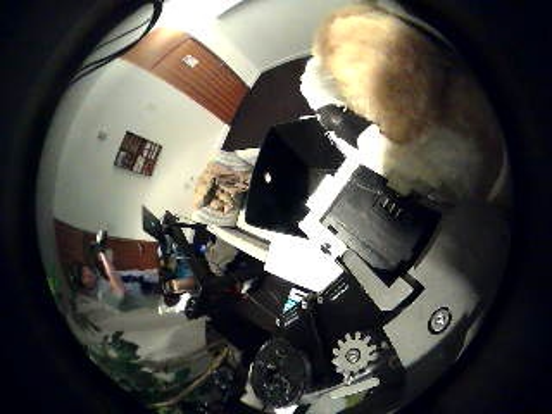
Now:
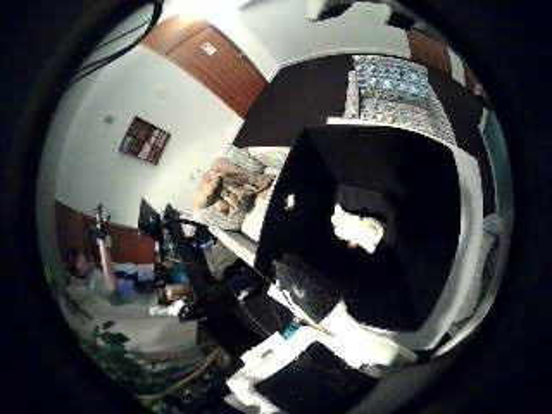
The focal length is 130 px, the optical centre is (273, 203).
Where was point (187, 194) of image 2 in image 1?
[182, 202]
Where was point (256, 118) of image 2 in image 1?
[240, 123]
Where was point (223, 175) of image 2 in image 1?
[216, 176]
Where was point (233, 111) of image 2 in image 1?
[219, 119]
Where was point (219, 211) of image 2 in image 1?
[216, 209]
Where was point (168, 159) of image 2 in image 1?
[161, 170]
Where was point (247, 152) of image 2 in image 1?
[236, 155]
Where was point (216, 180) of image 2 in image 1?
[210, 181]
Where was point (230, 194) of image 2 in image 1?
[224, 192]
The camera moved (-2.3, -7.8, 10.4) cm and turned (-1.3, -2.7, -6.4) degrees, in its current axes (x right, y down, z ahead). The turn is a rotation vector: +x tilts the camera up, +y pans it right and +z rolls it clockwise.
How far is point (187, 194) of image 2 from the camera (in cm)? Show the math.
Same point in image 1: (182, 202)
Lens distortion: too large to triangulate
Depth by eye ≈ 204.7 cm
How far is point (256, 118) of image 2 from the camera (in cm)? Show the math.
Same point in image 1: (240, 123)
Lens distortion: too large to triangulate
Depth by eye ≈ 215.9 cm
